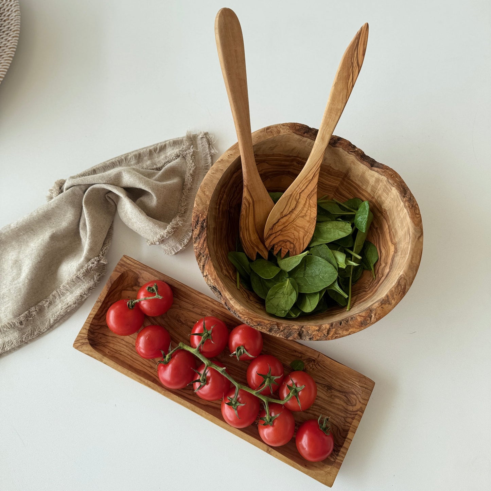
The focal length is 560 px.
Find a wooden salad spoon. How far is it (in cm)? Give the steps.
Pixel: (242, 128)
Edge pixels: (225, 8), (264, 258)
Apparent size = sqrt((264 - 225)^2 + (258 - 8)^2) = 253 px
True size: about 22.4 cm
Depth = focal length * true size / apparent size = 560 * 22.4 / 253 = 49.6 cm
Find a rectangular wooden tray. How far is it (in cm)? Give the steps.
Pixel: (181, 319)
Edge pixels: (95, 302), (355, 427)
Apparent size = sqrt((355 - 95)^2 + (427 - 302)^2) = 288 px
True size: about 31.1 cm
Depth = focal length * true size / apparent size = 560 * 31.1 / 288 = 60.5 cm
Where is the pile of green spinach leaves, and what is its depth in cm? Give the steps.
Pixel: (315, 263)
Edge pixels: (261, 297), (372, 217)
Apparent size = sqrt((372 - 261)^2 + (297 - 217)^2) = 137 px
True size: about 13.4 cm
Depth = focal length * true size / apparent size = 560 * 13.4 / 137 = 54.8 cm
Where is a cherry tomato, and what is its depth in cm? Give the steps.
Pixel: (277, 426)
Edge pixels: (273, 446), (281, 405)
Apparent size = sqrt((281 - 273)^2 + (446 - 405)^2) = 42 px
True size: about 4.3 cm
Depth = focal length * true size / apparent size = 560 * 4.3 / 42 = 57.3 cm
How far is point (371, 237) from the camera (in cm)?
56.9
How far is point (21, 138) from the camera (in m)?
0.672
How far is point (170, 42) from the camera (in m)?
0.674
